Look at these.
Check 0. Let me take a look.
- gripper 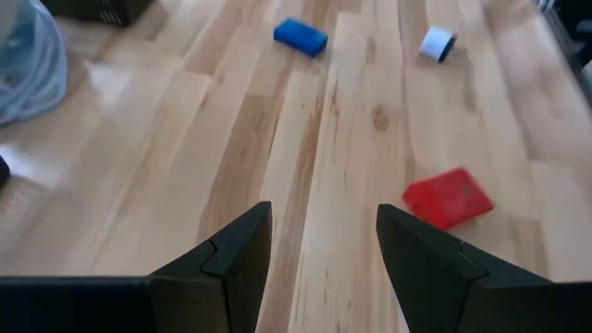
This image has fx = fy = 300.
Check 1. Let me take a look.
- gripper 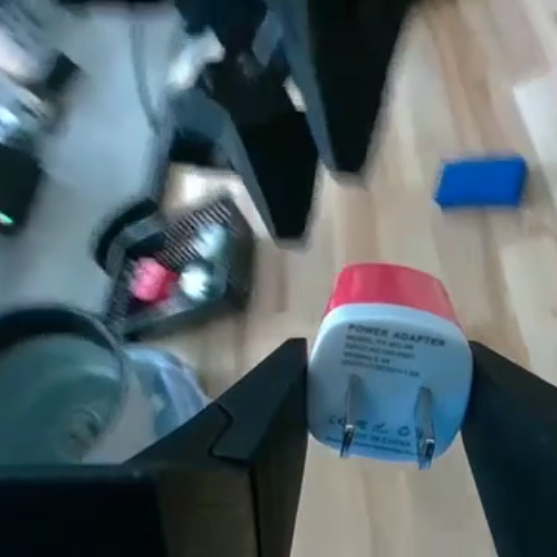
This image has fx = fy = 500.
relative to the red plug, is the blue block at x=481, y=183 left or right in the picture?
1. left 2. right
2.
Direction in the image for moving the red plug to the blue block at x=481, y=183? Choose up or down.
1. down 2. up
2.
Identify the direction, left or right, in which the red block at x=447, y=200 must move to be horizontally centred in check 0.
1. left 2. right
1.
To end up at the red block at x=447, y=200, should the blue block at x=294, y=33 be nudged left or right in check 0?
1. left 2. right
2.
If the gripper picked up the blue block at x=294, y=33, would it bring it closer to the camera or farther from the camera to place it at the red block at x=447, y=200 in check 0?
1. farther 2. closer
2.
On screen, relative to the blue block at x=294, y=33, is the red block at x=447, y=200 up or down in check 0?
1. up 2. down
2.
